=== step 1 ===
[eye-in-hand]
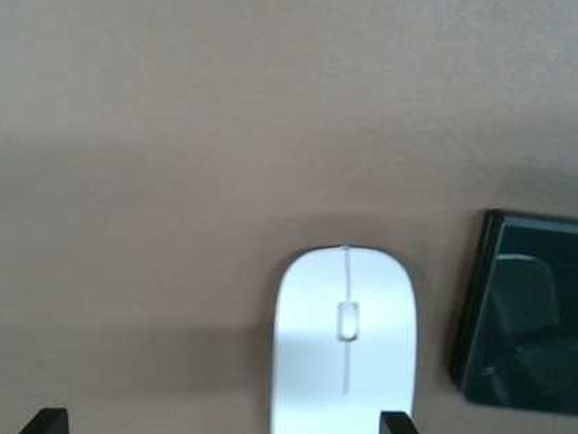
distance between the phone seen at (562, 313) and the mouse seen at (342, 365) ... 9 cm.
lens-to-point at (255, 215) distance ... 22 cm.
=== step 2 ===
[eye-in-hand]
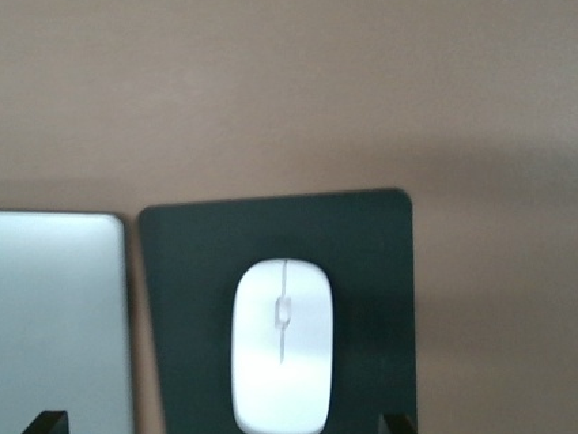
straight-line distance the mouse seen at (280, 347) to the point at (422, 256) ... 10 cm.
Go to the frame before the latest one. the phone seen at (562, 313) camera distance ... 22 cm.
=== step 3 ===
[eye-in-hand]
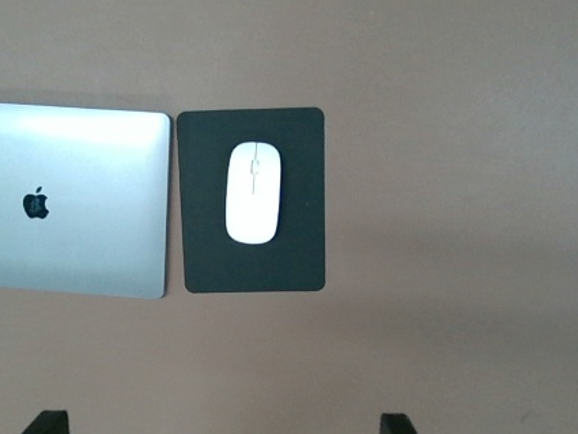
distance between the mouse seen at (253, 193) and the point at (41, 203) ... 24 cm.
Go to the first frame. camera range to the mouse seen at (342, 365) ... 21 cm.
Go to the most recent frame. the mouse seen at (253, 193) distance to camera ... 58 cm.
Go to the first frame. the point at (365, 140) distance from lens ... 21 cm.
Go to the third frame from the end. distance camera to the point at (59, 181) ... 21 cm.
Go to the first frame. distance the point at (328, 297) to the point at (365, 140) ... 6 cm.
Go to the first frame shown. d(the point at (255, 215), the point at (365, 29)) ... 8 cm.
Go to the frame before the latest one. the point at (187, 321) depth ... 32 cm.
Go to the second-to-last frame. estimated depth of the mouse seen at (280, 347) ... 31 cm.
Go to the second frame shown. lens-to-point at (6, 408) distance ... 33 cm.
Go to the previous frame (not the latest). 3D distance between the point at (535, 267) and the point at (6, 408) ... 34 cm.
